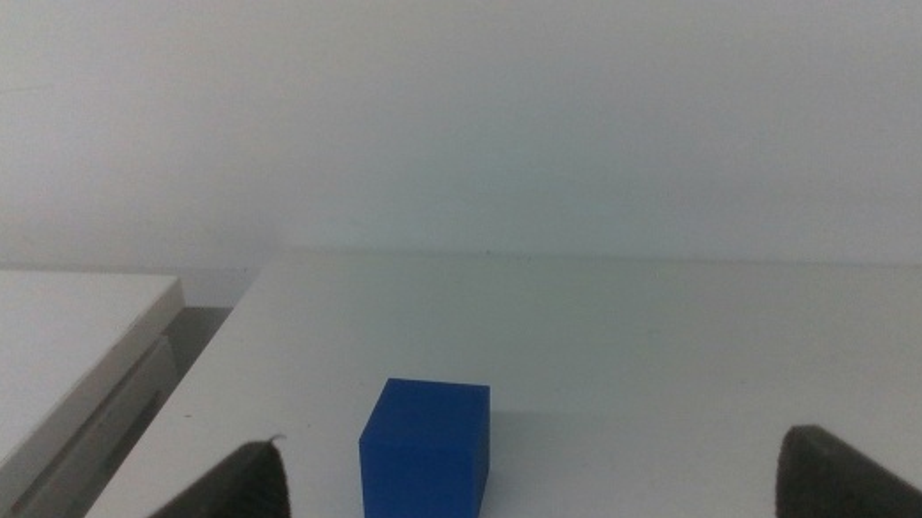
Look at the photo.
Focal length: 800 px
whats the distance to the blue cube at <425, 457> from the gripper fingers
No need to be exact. 0.23 metres
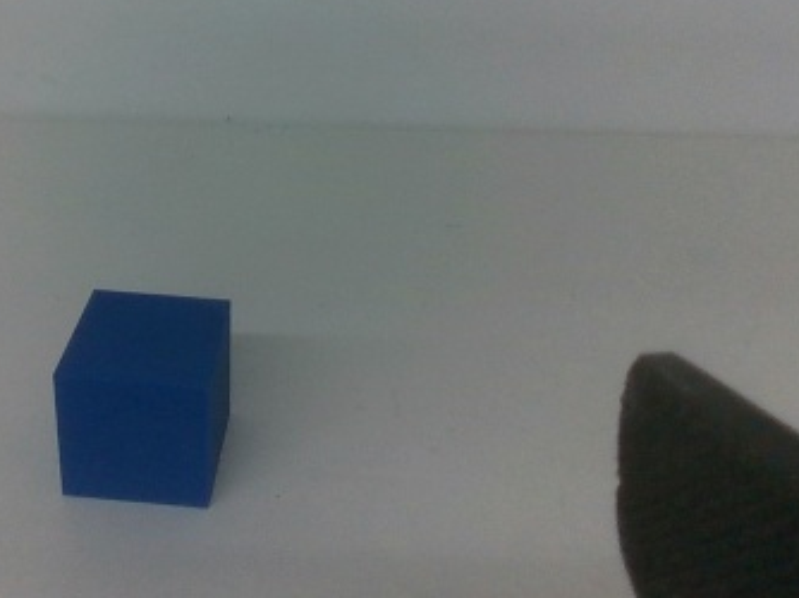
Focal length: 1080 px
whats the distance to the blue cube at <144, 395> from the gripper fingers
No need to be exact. 0.23 metres
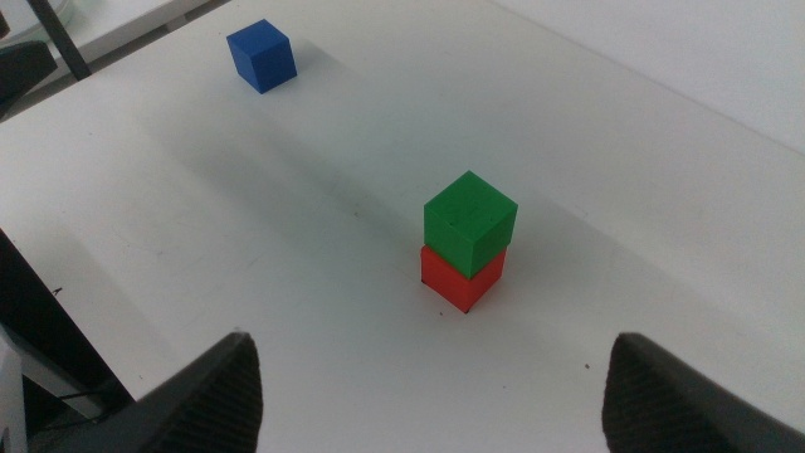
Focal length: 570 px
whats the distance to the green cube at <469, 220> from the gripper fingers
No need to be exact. 0.29 metres
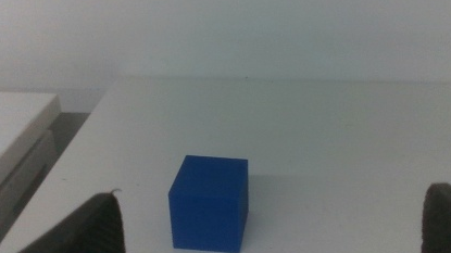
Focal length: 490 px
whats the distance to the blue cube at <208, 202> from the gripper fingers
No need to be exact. 0.23 metres
